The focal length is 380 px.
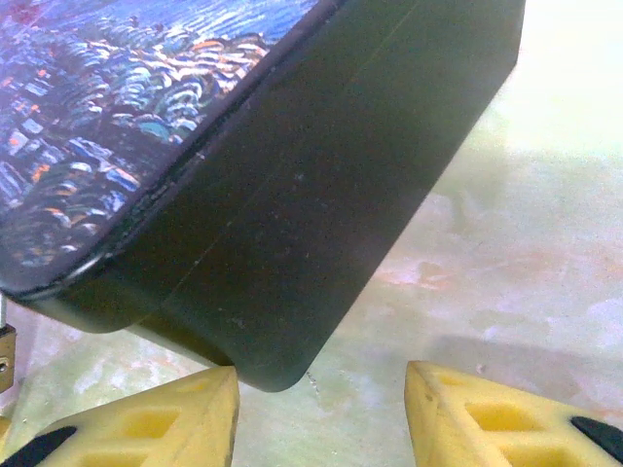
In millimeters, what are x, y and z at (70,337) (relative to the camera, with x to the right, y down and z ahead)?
(-103, 44, 159)

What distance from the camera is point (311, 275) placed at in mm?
99

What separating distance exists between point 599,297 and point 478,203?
0.045 m

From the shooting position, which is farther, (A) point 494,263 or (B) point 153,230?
(A) point 494,263

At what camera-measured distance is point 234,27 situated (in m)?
0.070

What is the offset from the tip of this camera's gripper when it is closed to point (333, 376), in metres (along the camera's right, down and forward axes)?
(0.004, 0.007, 0.024)

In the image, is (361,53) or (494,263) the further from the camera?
(494,263)

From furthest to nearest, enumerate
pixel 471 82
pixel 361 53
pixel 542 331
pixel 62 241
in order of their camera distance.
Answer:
pixel 471 82, pixel 542 331, pixel 361 53, pixel 62 241

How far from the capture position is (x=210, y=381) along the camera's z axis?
8.1 cm

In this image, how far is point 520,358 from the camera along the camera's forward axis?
0.340ft

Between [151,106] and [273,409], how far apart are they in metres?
0.094

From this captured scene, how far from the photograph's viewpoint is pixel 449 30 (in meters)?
0.101

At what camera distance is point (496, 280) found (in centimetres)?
11.6

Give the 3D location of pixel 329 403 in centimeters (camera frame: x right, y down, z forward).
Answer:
(0.5, 5.1, 11.3)

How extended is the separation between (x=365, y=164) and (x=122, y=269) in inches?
2.48

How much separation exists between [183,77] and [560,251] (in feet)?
0.376

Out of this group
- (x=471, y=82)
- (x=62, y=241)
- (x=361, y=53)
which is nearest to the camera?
(x=62, y=241)

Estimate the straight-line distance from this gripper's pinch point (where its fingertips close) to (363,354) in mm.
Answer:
28

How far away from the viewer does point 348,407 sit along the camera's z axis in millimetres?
111

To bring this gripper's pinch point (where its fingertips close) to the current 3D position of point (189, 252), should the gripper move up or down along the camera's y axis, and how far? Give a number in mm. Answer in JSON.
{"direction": "up", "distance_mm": 33}

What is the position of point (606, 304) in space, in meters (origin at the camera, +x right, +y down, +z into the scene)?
(0.081, 0.019, 0.104)

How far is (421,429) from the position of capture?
0.081 m

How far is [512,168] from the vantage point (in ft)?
0.443

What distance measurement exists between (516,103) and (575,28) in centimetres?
4.8

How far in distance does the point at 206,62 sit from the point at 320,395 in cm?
9.6

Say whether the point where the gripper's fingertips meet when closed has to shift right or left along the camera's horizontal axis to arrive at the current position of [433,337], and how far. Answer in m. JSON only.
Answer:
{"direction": "right", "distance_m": 0.034}

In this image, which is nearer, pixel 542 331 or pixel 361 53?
pixel 361 53
